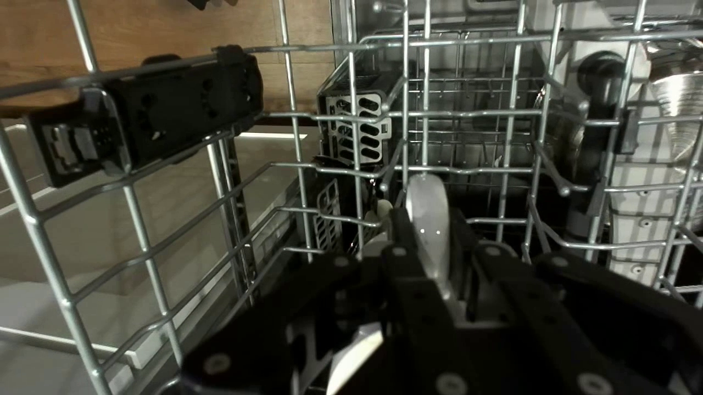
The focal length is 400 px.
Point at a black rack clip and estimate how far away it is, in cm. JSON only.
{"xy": [138, 118], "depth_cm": 19.7}
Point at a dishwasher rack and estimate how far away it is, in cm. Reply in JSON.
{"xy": [491, 125], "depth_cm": 66.8}
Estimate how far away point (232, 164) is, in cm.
30.2
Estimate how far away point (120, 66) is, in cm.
103.1
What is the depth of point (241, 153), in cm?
71.9
